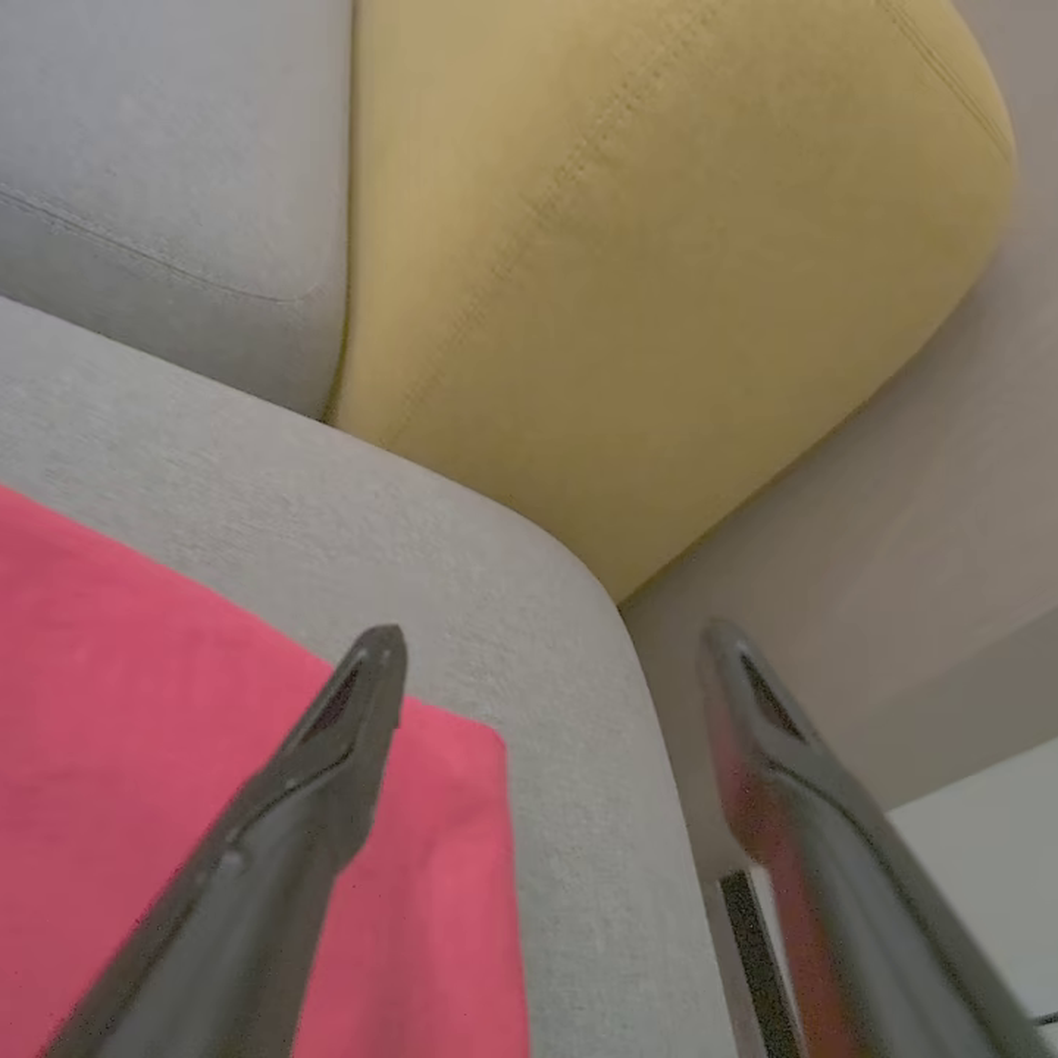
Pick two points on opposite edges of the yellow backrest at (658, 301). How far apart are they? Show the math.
Real size ≈ 40.1 cm
Opposite edges: (348, 301), (960, 301)
Size in the image = 960 - 348 = 612 px
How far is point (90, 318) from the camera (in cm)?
40.4
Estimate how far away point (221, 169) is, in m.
0.48
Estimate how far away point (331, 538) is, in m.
0.33
